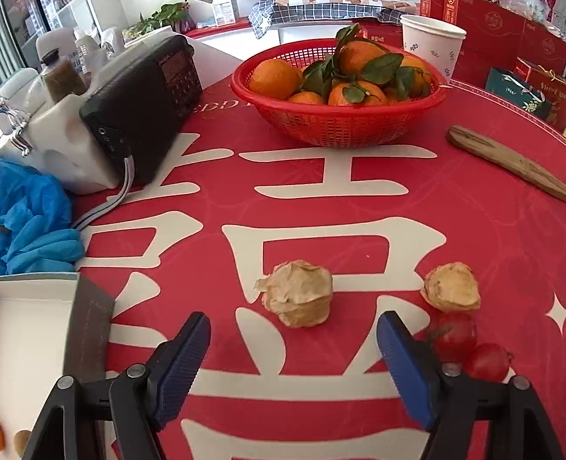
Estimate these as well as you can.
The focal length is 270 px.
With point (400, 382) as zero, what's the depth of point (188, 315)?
about 62 mm
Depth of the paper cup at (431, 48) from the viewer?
about 189 mm
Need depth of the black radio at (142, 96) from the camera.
about 174 mm
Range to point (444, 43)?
about 178 mm
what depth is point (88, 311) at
about 115 mm
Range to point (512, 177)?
about 160 mm
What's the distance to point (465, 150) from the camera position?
about 178 mm
